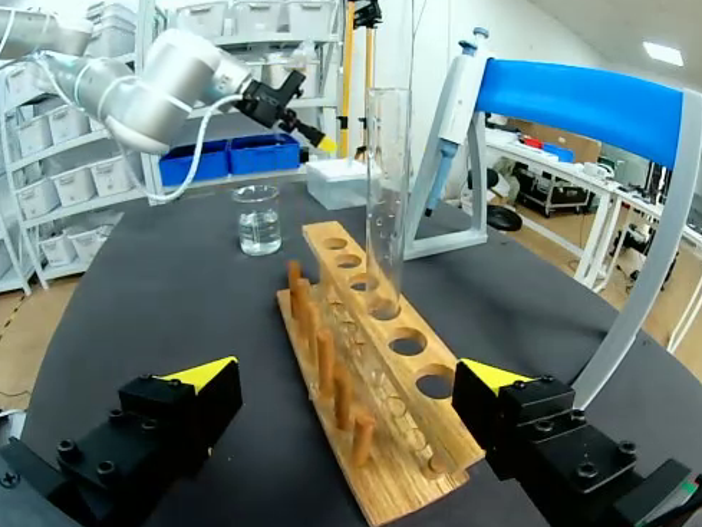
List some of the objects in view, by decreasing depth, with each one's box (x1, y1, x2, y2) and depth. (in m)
- white workbench: [485, 131, 620, 289], 1.797 m
- blue plastic bin: [230, 134, 300, 175], 1.623 m
- blue plastic bin: [159, 139, 230, 187], 1.469 m
- white storage bin: [287, 0, 334, 39], 1.360 m
- white storage bin: [89, 154, 142, 197], 1.349 m
- white storage bin: [233, 0, 283, 36], 1.278 m
- white storage bin: [177, 1, 228, 39], 1.148 m
- glass beaker: [233, 185, 281, 256], 0.383 m
- glass beaker: [366, 89, 411, 320], 0.127 m

